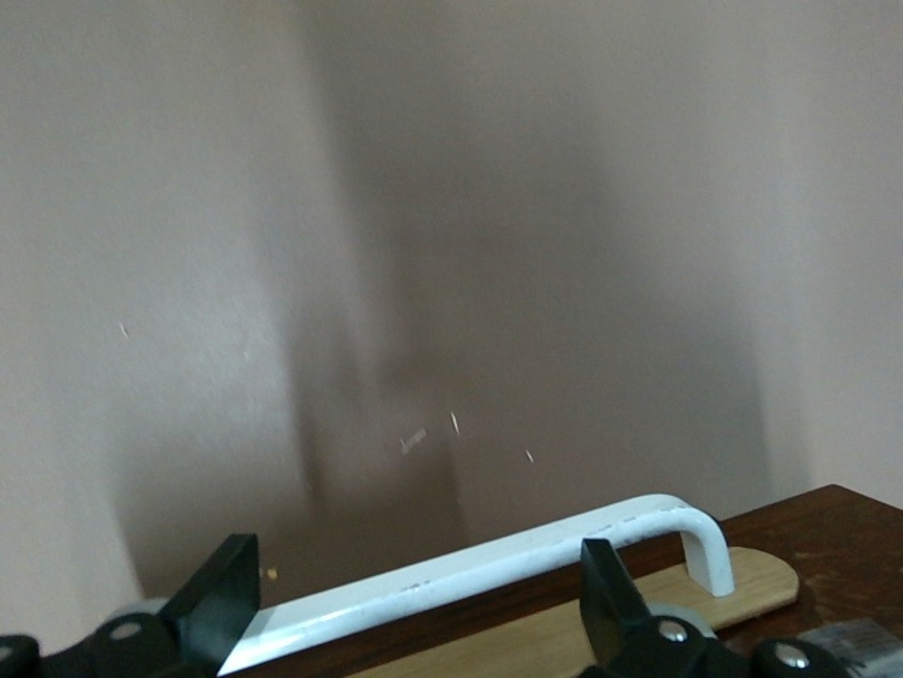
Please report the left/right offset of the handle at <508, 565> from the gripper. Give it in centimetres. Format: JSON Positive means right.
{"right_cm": 2.6}

